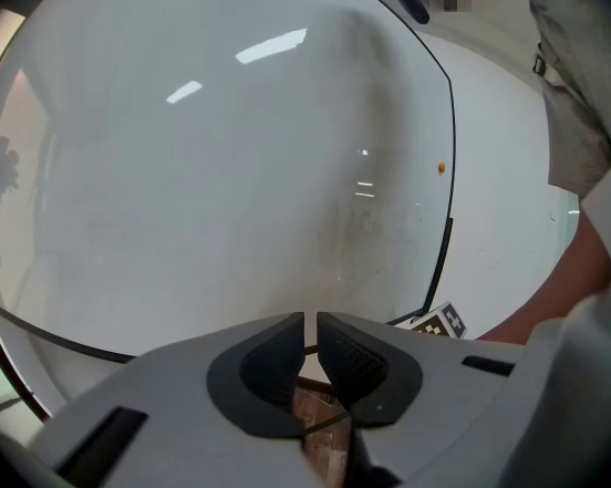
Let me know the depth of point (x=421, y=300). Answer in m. approx. 0.455 meters
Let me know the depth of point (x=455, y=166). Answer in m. approx. 0.400 meters
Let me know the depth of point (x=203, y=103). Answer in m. approx. 0.131 meters
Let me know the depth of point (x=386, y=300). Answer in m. approx. 0.356 meters
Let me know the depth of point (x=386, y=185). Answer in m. approx. 0.271 meters
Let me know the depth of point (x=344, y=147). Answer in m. approx. 0.217 meters
